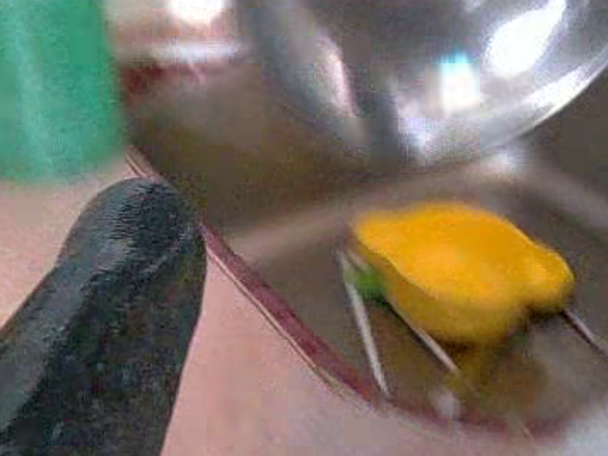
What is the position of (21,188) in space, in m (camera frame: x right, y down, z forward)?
(-0.117, -0.017, 0.300)

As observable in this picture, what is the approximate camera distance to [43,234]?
0.275 metres

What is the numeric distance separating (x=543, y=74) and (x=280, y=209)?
0.810 ft

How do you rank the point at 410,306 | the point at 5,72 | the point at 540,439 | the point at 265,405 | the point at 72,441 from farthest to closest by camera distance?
the point at 410,306, the point at 5,72, the point at 265,405, the point at 540,439, the point at 72,441

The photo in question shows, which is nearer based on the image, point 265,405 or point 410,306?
point 265,405

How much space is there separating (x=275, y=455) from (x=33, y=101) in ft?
0.568

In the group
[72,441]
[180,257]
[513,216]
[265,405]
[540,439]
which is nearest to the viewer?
[72,441]

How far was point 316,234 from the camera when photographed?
51.5 cm

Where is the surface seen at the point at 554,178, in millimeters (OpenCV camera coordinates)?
(220, -43, 585)

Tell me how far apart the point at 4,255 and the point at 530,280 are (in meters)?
0.310

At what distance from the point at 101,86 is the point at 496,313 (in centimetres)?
27.0

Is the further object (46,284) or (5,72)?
(5,72)

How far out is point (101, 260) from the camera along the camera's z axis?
0.078 m

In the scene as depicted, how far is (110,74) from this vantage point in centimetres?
30.3

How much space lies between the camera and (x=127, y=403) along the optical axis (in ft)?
0.243

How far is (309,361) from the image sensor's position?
22.4 cm

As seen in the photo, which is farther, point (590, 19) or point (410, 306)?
point (410, 306)

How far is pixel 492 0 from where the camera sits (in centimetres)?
29.5

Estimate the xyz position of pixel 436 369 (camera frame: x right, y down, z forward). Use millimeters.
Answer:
(82, 88, 424)

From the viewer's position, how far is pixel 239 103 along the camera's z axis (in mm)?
451

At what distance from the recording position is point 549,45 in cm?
29.7

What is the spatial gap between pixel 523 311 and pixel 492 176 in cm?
19.1
